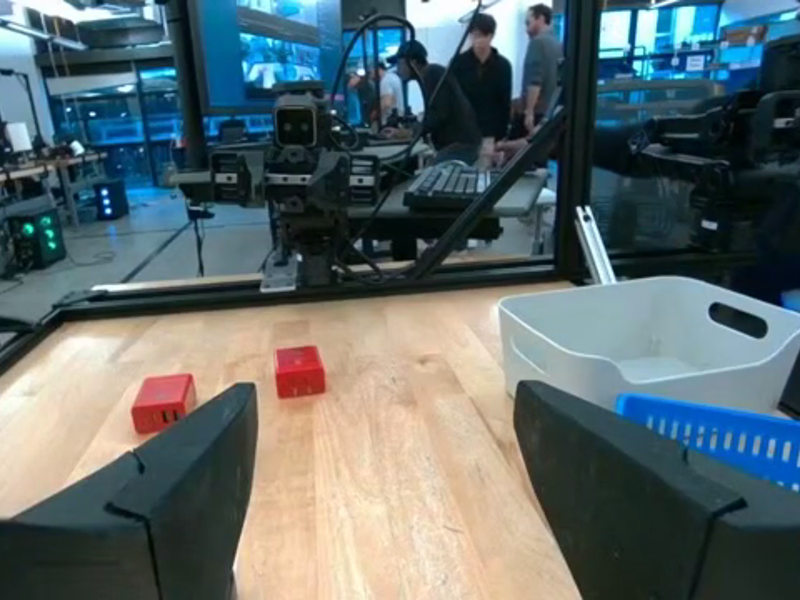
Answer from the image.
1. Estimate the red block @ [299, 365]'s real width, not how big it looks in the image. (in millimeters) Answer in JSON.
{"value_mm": 44}
